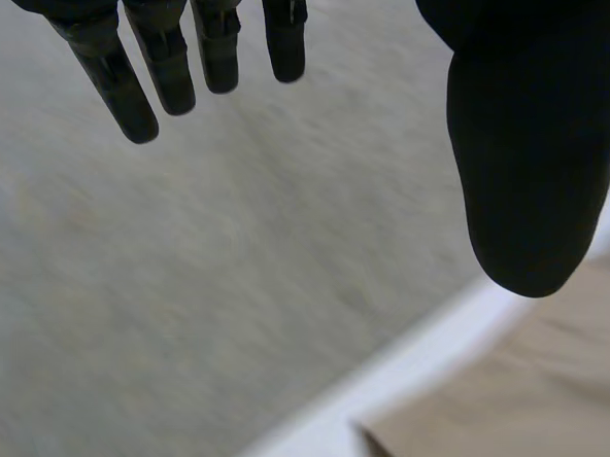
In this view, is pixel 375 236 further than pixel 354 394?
Yes

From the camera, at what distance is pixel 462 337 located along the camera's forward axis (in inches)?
20.94

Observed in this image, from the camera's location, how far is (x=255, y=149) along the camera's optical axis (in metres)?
0.628

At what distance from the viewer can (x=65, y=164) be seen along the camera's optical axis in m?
0.545

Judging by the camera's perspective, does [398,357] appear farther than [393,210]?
No

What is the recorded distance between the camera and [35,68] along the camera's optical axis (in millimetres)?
544

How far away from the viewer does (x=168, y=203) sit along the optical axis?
58.2 cm

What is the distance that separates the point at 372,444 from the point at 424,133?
1.688 ft

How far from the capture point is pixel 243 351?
59.5 centimetres

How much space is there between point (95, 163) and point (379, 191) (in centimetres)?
43.9

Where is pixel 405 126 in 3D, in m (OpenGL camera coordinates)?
(0.176, 0.180, -0.712)

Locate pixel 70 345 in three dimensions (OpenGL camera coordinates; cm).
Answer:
(-31.2, -15.6, -52.8)

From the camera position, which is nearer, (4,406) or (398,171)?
(4,406)

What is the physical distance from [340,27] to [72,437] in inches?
29.15

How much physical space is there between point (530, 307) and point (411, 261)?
0.212 meters

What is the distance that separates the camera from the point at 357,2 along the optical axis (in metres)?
0.705

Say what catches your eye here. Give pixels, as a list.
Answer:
- tan shorts (512, 397)

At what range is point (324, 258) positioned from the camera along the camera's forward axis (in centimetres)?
64.5
